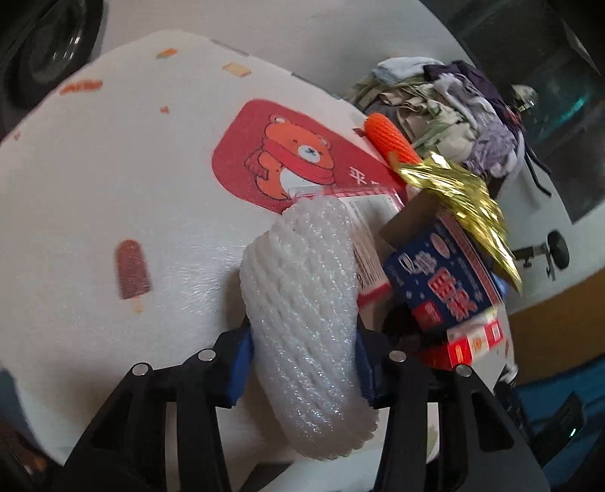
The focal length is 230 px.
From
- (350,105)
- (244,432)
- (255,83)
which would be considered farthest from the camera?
(350,105)

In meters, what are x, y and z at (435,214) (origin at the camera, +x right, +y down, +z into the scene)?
(0.103, -0.029, 0.155)

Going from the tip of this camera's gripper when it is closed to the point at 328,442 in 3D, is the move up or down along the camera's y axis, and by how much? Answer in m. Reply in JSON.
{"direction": "down", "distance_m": 0.044}

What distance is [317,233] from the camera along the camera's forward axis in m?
0.100

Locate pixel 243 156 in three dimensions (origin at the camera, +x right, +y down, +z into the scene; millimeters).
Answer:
(-50, -83, 186)

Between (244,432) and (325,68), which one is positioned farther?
(325,68)

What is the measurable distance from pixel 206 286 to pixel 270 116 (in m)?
0.205

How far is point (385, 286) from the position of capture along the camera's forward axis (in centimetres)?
18.7

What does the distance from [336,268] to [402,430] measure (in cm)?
6.8

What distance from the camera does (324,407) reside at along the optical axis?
7.6 centimetres

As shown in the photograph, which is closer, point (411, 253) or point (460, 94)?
point (411, 253)

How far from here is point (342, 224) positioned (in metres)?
0.105

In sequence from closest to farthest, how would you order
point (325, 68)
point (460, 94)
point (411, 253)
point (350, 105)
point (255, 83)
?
1. point (411, 253)
2. point (255, 83)
3. point (350, 105)
4. point (460, 94)
5. point (325, 68)

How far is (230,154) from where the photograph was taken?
18.0cm

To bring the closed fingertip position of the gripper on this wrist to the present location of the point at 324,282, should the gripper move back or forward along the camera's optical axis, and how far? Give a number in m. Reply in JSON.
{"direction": "back", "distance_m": 0.037}

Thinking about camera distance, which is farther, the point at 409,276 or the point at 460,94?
the point at 460,94

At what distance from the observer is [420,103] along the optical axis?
0.619 m

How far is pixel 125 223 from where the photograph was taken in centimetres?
11.4

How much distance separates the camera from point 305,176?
0.215 m

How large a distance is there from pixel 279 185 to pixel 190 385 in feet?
0.544

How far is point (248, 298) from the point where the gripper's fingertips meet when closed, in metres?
0.041

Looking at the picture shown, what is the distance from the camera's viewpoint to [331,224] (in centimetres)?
10.3

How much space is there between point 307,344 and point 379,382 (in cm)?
3.1

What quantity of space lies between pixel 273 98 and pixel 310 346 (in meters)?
0.296

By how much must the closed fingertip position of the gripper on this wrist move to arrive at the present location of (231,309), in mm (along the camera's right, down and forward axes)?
(-40, -1, 0)

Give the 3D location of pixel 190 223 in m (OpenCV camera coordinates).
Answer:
(-0.072, -0.018, 0.138)

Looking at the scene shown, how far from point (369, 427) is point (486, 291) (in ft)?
0.408
